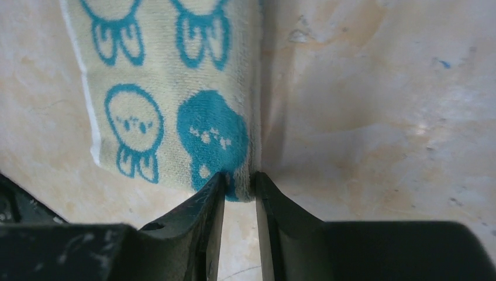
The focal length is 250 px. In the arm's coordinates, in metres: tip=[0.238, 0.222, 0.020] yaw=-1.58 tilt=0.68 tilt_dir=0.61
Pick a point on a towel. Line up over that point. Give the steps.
Towel: pixel (168, 52)
Where the gripper would land: (241, 177)
Gap right in the image ~ -0.043 m
Gap up in the image ~ 0.070 m
Image right, in the arm's axes = (cos(yaw), sin(yaw)) = (cos(-1.58), sin(-1.58)) = (-0.009, -1.000)
Image up, in the arm's axes = (-sin(yaw), cos(yaw)) = (1.000, -0.009)
Move = gap right * image right + gap up * image up = -0.043 * (-0.009, -1.000) + 0.070 * (1.000, -0.009) = (0.070, 0.042) m
Target = tip + move = (0.238, 0.222) + (0.070, 0.042) = (0.308, 0.264) m
Length of the move = sqrt(0.070**2 + 0.042**2) = 0.082 m
Lined up before the move (within 0.02 m)? 0.082 >= 0.02, so no
